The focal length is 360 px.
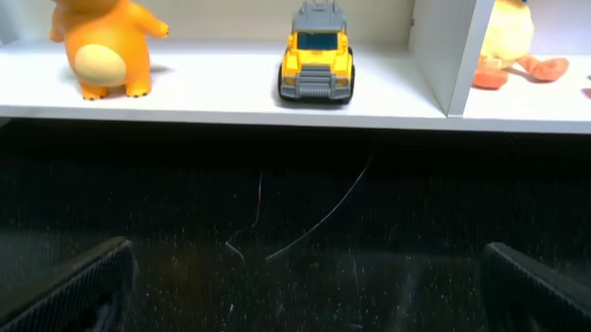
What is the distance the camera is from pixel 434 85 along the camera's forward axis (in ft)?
1.073

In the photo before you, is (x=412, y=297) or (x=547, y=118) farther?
(x=547, y=118)

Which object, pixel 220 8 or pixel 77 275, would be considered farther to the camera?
pixel 220 8

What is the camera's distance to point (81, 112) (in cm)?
31.0

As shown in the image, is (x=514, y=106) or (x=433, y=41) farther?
(x=433, y=41)

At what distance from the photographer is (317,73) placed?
27.8cm

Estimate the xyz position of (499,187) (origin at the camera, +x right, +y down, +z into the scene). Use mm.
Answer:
(206, 22, 366)

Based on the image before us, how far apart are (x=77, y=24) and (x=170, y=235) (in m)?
0.188

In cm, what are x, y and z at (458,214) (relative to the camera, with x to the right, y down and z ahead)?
(15.0, 4.5, 33.4)

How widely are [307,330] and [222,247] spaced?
0.098 meters

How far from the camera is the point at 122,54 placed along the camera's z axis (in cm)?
29.3

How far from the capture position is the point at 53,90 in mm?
338

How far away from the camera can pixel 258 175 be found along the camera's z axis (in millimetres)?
379

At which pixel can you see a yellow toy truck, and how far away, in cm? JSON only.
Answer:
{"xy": [317, 54], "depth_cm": 28.2}

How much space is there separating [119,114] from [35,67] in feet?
0.579

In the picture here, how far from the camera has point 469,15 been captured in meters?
0.261

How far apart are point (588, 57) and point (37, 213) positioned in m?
0.623

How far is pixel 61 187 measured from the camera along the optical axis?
1.184 feet
